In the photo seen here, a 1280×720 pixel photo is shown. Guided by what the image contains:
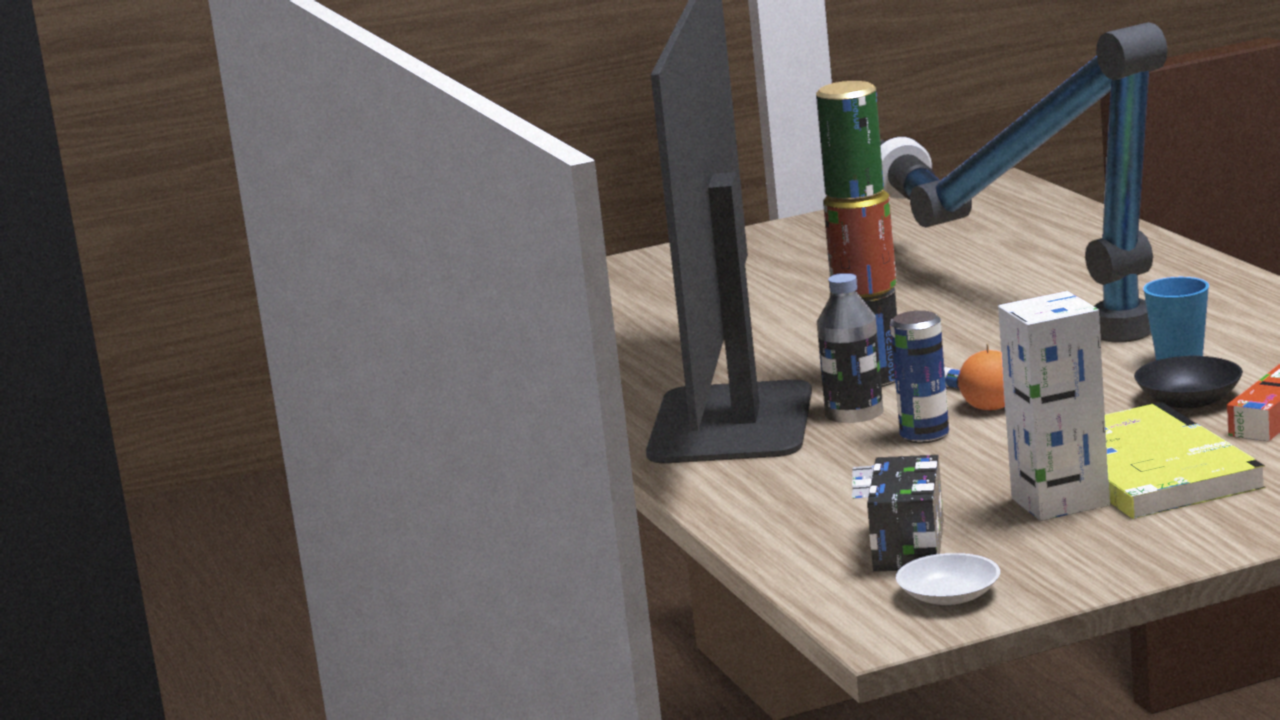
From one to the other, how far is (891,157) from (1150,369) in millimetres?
611

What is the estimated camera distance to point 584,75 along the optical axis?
5609 millimetres

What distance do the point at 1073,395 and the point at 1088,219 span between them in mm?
1009

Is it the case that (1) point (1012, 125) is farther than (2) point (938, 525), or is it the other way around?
(1) point (1012, 125)

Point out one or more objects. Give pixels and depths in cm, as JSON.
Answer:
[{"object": "bowl", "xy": [1188, 380], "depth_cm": 288.7}, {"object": "book", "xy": [1171, 462], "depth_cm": 263.0}]

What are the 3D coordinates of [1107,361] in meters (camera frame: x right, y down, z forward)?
(0.528, 0.002, 2.998)

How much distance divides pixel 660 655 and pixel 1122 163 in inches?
71.64

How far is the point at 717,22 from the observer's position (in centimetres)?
302.0

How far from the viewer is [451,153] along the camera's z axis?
2.41 m

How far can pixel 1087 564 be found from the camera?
97.64 inches

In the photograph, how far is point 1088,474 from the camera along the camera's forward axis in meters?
2.59

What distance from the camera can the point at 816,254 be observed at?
351.3cm

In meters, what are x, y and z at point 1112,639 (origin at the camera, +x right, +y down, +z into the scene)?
(0.788, 0.466, 4.429)

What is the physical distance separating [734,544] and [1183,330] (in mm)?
624

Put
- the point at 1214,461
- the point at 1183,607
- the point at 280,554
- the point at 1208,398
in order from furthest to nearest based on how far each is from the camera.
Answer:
the point at 280,554 > the point at 1208,398 > the point at 1214,461 > the point at 1183,607

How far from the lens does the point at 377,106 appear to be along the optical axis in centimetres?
262.9

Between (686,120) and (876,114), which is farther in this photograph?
(876,114)

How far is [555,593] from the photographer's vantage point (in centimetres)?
239.8
